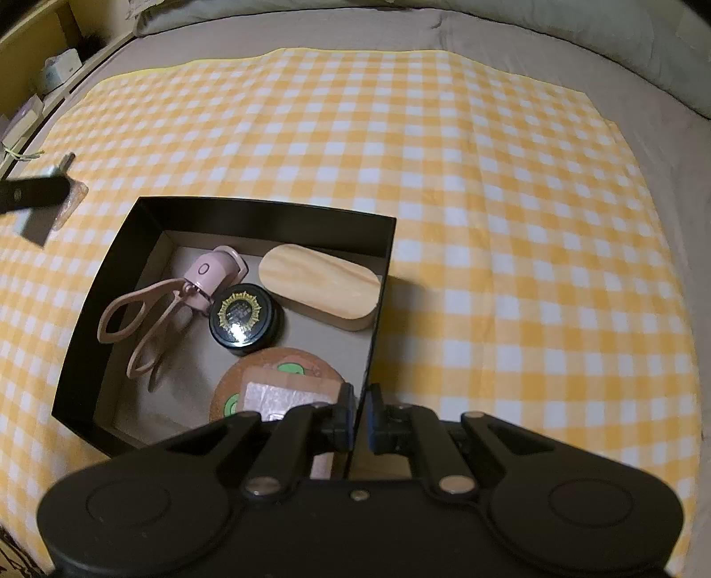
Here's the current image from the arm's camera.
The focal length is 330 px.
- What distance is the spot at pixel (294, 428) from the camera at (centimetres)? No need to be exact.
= 8
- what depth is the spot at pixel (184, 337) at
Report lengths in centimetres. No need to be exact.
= 23
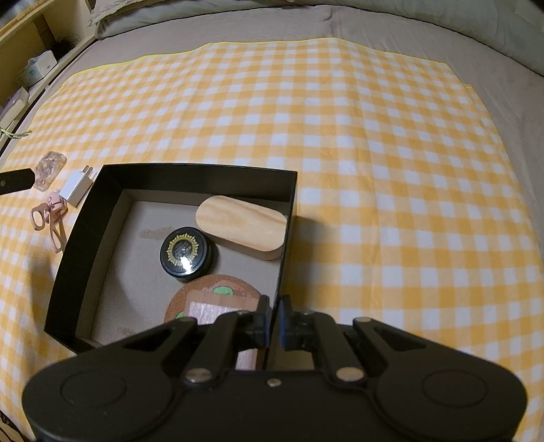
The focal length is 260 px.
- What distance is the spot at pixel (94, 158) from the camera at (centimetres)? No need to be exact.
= 33
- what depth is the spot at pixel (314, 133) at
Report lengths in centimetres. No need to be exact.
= 30
